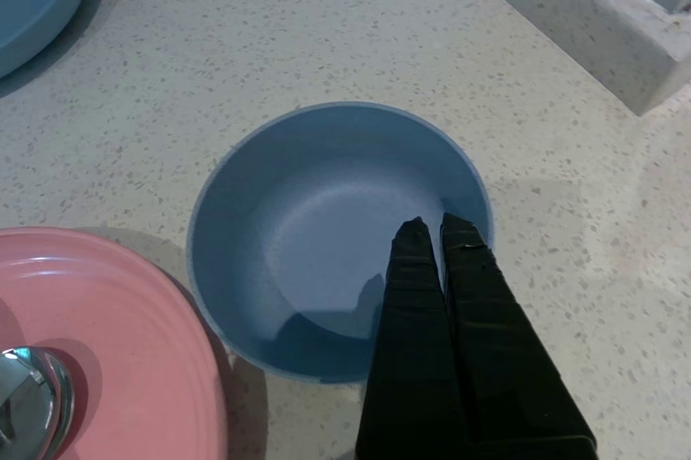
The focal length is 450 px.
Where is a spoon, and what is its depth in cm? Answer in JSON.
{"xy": [15, 403], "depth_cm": 18.3}
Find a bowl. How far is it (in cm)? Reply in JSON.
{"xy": [307, 232], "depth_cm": 21.3}
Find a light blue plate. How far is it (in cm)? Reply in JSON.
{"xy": [6, 27], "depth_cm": 26.4}
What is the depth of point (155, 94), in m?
0.265
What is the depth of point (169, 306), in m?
0.192
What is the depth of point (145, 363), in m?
0.190
